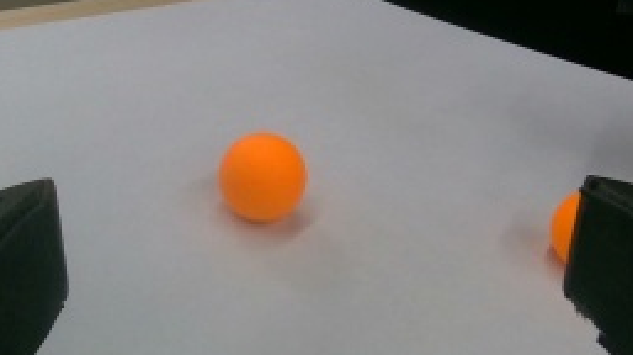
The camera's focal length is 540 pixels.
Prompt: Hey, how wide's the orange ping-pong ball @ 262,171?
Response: 0.038 m.

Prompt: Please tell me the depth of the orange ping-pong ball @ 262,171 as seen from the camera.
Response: 0.228 m.

